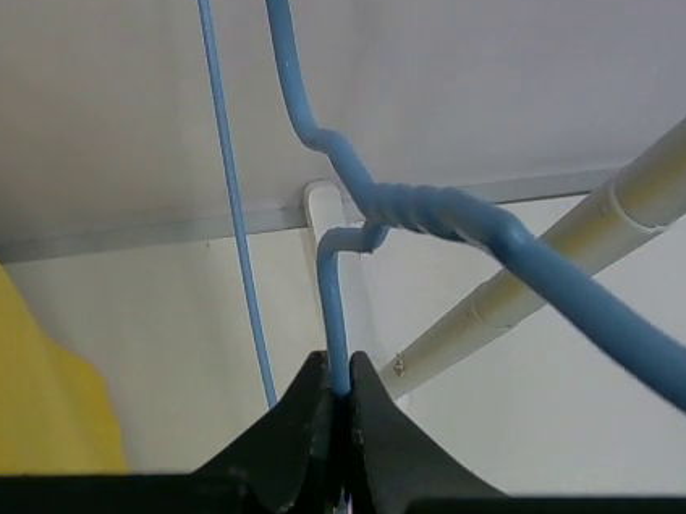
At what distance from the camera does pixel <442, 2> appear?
~381 millimeters
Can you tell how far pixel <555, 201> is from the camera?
~627 millimeters
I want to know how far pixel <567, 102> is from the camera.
~522 millimeters
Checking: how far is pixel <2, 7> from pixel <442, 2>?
~237 millimeters
